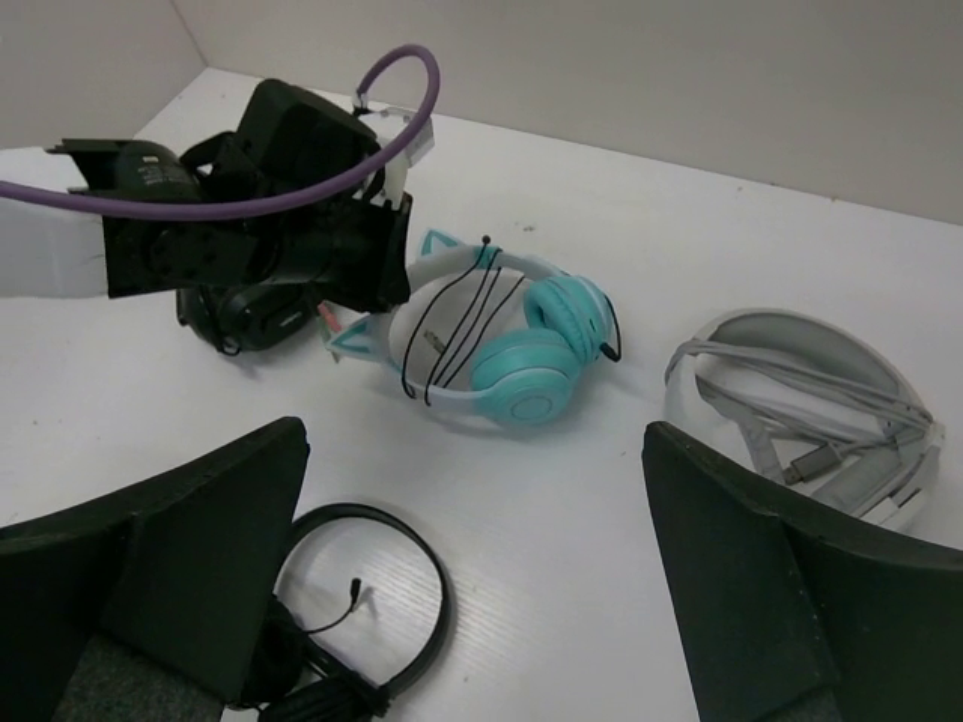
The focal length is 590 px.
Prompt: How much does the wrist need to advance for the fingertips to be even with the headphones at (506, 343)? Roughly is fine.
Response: Around 23 cm

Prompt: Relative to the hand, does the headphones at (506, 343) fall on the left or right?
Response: Right

